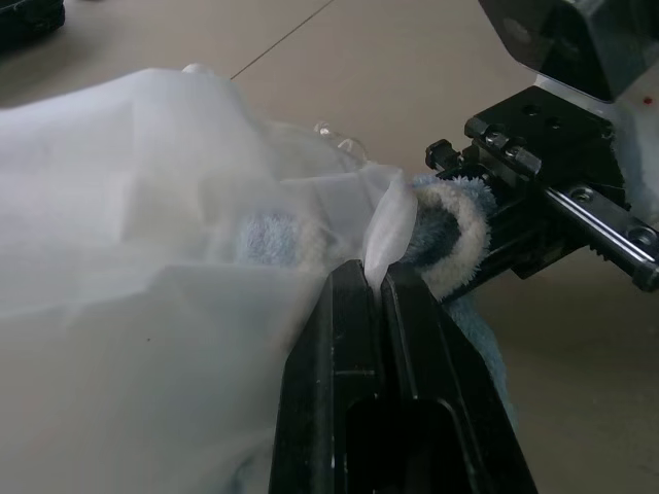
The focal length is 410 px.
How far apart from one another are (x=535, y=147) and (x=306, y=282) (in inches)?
3.33

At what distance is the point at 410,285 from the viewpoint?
0.079 meters

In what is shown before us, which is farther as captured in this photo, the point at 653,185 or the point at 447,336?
the point at 653,185

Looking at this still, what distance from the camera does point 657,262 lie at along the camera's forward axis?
0.100 meters

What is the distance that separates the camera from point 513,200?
0.128 m

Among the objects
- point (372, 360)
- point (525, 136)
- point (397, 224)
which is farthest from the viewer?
point (525, 136)

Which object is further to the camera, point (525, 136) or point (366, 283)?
point (525, 136)

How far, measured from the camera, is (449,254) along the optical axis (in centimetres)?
10.5

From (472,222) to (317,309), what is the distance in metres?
0.053

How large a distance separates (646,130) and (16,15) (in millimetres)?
395

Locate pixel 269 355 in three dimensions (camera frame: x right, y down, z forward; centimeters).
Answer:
(-1.3, 2.4, 9.1)

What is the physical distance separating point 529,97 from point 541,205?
1.70 inches

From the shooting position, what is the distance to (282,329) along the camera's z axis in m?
0.092

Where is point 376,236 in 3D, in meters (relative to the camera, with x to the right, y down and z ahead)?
(0.010, -0.003, 0.091)

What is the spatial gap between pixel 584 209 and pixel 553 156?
0.018m

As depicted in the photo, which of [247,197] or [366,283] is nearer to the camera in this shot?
[366,283]

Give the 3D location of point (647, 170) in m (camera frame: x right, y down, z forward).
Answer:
(0.105, -0.026, 0.132)

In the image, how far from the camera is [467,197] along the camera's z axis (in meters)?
0.110

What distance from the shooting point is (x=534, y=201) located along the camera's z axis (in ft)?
0.409

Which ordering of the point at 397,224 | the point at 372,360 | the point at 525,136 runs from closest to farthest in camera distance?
the point at 372,360
the point at 397,224
the point at 525,136

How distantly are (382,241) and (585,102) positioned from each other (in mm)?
101

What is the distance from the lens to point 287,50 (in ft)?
1.029

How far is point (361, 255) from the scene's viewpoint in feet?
0.317
